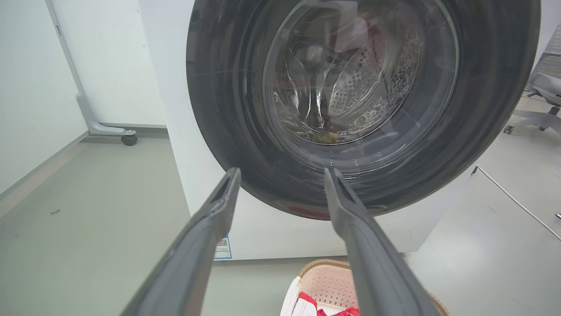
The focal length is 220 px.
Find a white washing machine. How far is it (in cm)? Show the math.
Location: (363, 87)
Edge pixels: (168, 129), (500, 129)
Span in pixels = 500 - 168 = 332 px
Physical span ≈ 54.1 cm
Depth = focal length · physical span / span in pixels = 220 · 54.1 / 332 = 35.8 cm
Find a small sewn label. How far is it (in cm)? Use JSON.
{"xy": [222, 253], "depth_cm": 53.8}
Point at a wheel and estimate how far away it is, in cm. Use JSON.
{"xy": [129, 139], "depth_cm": 96.1}
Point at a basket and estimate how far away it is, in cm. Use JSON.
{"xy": [324, 281], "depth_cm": 45.2}
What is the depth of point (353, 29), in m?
0.30
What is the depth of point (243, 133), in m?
0.33
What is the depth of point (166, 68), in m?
0.28
